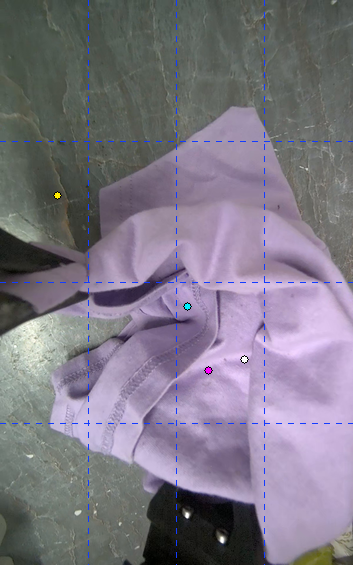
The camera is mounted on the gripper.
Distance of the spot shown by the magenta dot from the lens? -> 12.1 centimetres
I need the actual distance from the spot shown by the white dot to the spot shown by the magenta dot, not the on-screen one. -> 2.2 centimetres
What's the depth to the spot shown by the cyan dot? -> 13.4 centimetres
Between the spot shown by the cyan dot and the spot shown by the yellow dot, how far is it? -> 11.2 centimetres
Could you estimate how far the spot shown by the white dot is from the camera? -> 11.4 centimetres
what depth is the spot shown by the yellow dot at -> 13.4 centimetres
